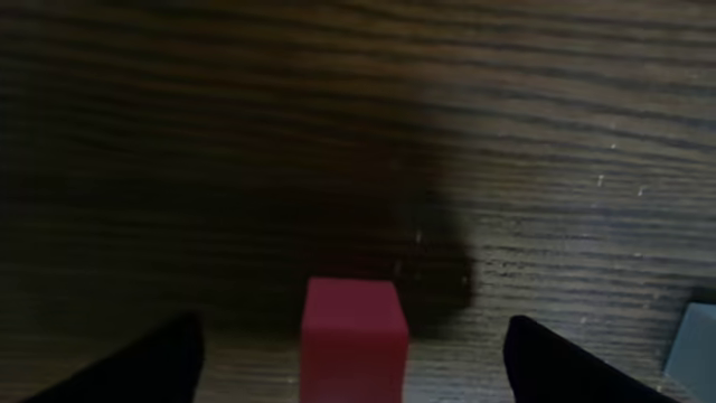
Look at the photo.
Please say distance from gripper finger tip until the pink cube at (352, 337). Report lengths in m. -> 0.019 metres
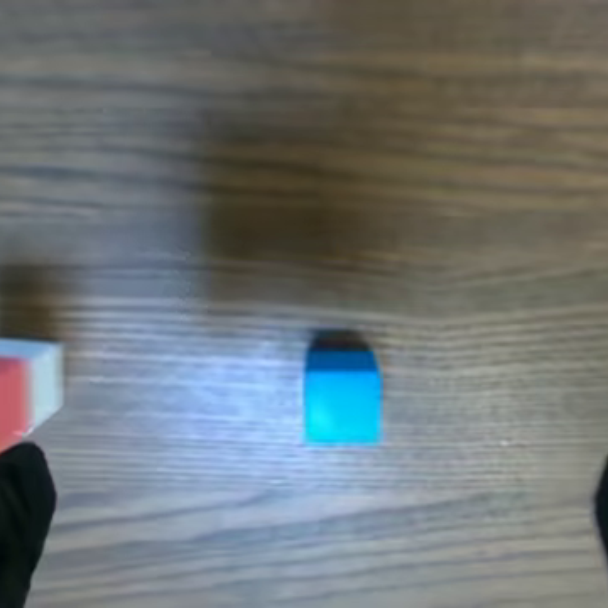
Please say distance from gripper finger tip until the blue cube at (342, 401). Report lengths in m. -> 0.087 metres
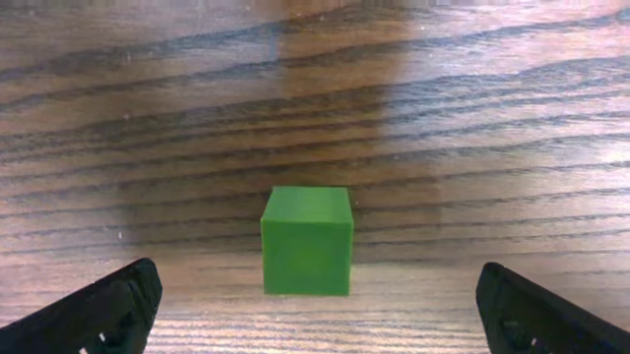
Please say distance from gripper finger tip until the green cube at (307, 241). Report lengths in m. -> 0.016 metres
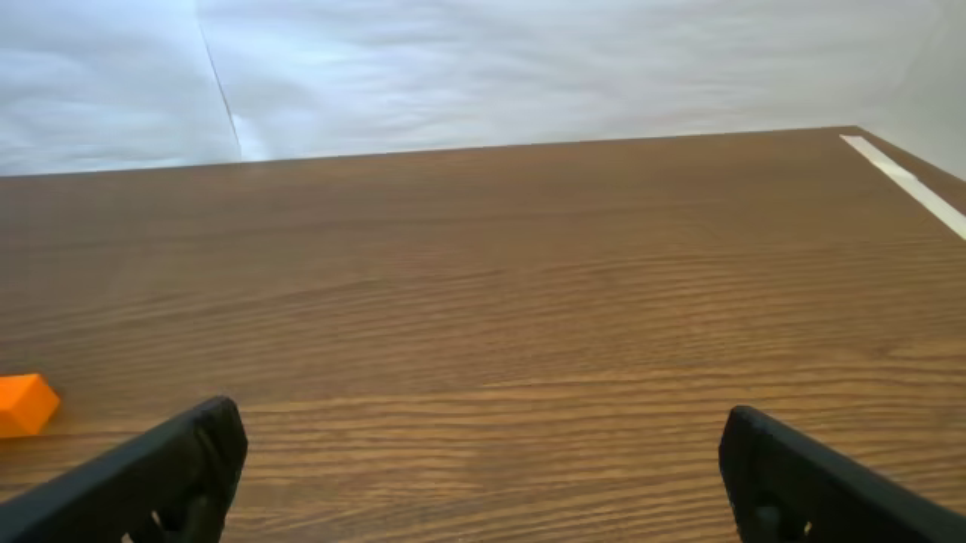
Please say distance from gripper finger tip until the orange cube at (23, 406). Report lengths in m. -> 0.335 metres
